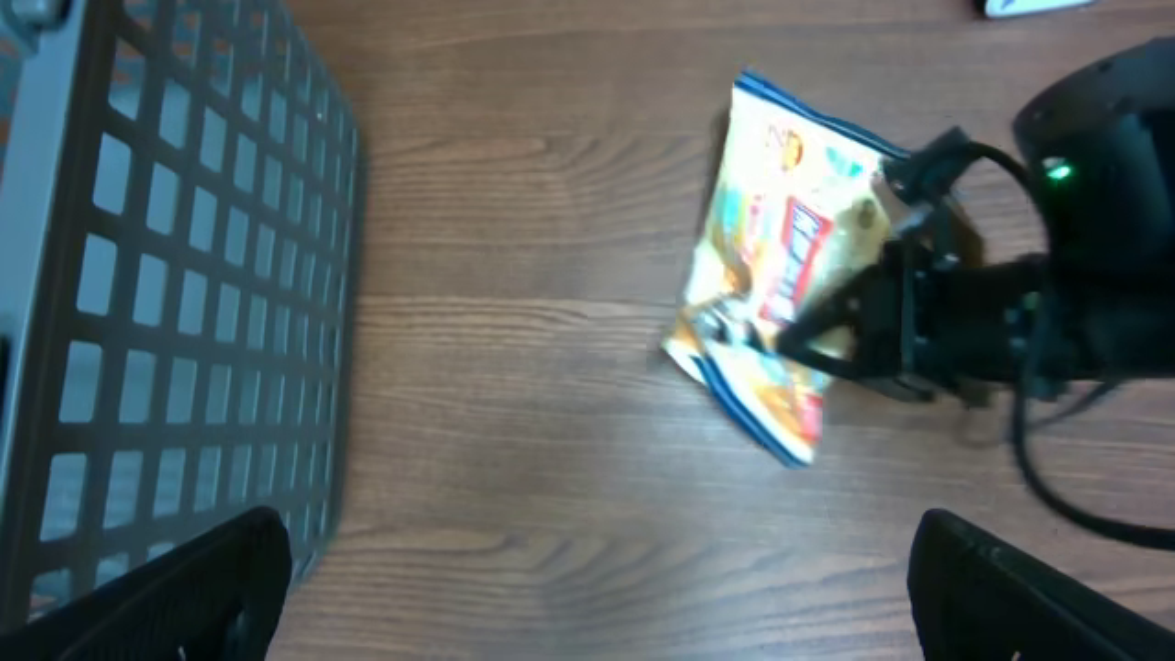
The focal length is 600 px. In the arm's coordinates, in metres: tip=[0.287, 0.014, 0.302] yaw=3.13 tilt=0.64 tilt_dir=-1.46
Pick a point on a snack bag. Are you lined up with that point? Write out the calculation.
Snack bag: pixel (797, 223)
Where the gripper would land if lowered vertically: (628, 467)
Offset right in the picture ~ 0.111 m
Offset up in the picture ~ 0.157 m
Picture right, in the arm's axes = (cos(yaw), sin(yaw)) = (cos(3.13), sin(3.13)) = (-1.000, 0.012)
Picture up, in the arm's axes = (-sin(yaw), cos(yaw)) = (-0.012, -1.000)
Move = offset right * picture right + offset up * picture up = 0.111 * (-1.000, 0.012) + 0.157 * (-0.012, -1.000) = (-0.113, -0.156) m
Goal = tip + move = (0.287, 0.014) + (-0.113, -0.156) = (0.174, -0.142) m
Distance to move = sqrt((-0.113)**2 + (-0.156)**2) = 0.193 m
Lined up (within 0.02 m)? 0.193 >= 0.02, so no
